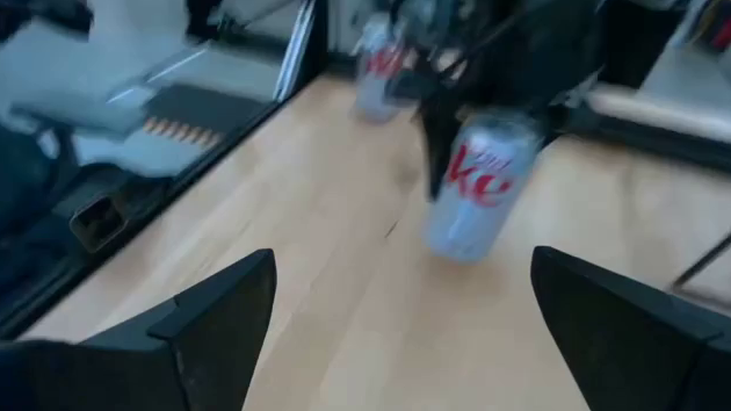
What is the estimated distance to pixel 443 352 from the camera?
307 millimetres

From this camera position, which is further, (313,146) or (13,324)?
(313,146)

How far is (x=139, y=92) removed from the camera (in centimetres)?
207.0

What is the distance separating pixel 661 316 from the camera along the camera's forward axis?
67 millimetres

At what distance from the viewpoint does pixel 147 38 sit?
257.6cm

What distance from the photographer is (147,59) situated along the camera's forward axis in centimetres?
235.1

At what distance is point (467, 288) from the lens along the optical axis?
1.161 feet

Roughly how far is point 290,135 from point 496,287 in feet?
1.070

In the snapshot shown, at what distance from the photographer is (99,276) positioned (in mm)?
335

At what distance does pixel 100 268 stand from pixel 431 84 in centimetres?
33.4

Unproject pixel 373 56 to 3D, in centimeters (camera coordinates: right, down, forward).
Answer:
(1.0, -19.4, 48.8)

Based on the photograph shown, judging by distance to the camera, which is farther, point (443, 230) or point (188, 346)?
point (443, 230)

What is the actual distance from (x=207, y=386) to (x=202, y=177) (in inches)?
16.34

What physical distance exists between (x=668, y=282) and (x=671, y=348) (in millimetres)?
402

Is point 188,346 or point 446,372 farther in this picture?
point 446,372

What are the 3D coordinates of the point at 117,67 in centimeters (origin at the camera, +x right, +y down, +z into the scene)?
(-149.7, -83.0, 224.3)

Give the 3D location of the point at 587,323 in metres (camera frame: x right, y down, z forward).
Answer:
(0.049, 0.026, 0.083)

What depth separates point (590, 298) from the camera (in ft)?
0.269

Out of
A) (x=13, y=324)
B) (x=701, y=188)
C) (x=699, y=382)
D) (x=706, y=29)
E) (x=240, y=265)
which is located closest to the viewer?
(x=699, y=382)

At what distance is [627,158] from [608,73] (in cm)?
241.3

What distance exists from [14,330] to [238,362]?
1.086 ft

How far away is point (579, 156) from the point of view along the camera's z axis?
0.523 meters

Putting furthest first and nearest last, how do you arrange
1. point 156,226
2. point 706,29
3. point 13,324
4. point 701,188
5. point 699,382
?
point 706,29 → point 701,188 → point 156,226 → point 13,324 → point 699,382
